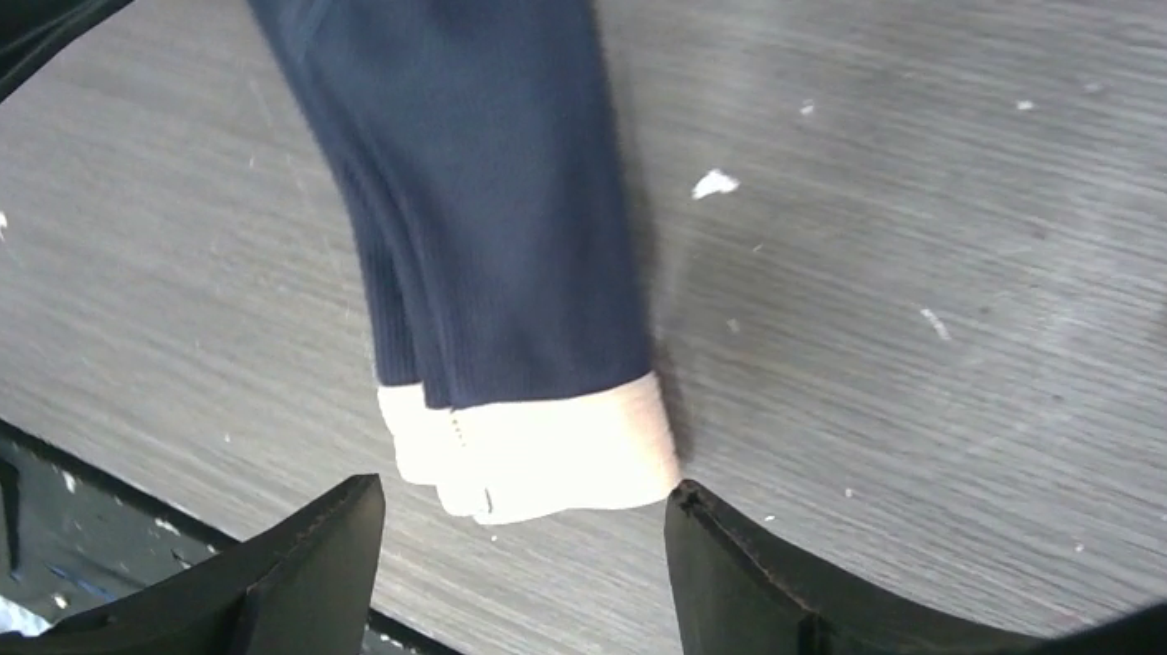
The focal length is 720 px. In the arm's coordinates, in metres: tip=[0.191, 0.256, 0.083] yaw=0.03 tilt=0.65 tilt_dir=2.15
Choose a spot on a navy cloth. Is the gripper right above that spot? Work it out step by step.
Navy cloth: at (451, 91)
Spot straight below the gripper: (591, 413)
Gap right in the image ≈ -0.036 m
Gap up in the image ≈ 0.081 m
Image right, in the arm's axes = (cos(yaw), sin(yaw)) = (cos(0.03), sin(0.03)) = (1.000, 0.030)
Image up, in the arm's axes = (-sin(yaw), cos(yaw)) = (-0.030, 1.000)
Move = gap right × image right + gap up × image up = -0.036 × (1.000, 0.030) + 0.081 × (-0.030, 1.000) = (-0.038, 0.080) m
New position = tip + move = (0.191, 0.256) + (-0.038, 0.080) = (0.153, 0.336) m
Length of the move = √((-0.038)² + 0.080²) = 0.089 m
Lined up (within 0.02 m)? 0.089 ≥ 0.02, so no
